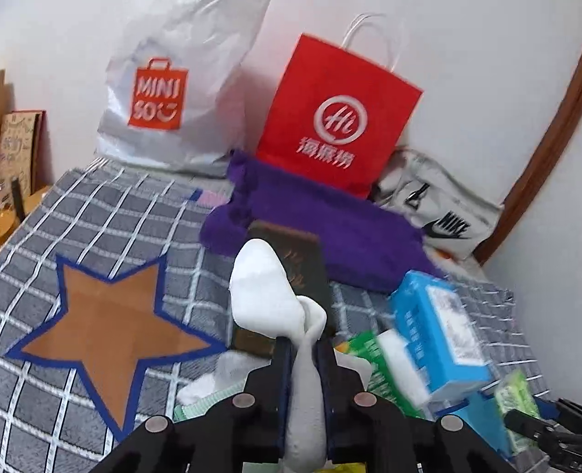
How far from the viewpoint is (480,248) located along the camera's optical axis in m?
0.750

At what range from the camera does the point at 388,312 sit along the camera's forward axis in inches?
13.64

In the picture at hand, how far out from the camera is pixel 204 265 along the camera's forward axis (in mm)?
294

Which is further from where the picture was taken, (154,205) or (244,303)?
(154,205)

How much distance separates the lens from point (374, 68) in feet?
1.276

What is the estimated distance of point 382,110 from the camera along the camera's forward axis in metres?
0.431

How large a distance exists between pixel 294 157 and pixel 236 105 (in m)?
0.139

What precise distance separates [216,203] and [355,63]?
311 mm

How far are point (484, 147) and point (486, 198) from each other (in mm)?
160

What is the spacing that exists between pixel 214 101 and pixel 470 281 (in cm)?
60.9

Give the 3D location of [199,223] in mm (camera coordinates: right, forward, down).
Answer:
(-116, 346, -18)

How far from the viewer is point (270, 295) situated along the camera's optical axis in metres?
0.128

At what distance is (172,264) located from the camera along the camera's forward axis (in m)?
0.280

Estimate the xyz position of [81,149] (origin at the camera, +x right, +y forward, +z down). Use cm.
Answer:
(-50.5, 52.3, -23.2)

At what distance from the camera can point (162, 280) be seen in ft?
0.850

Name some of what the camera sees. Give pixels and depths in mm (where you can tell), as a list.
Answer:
- checked grey bedspread (31, 414)
- white glove (274, 295): 128 mm

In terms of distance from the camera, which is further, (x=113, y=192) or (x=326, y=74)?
(x=326, y=74)

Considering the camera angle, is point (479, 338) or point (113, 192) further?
point (479, 338)
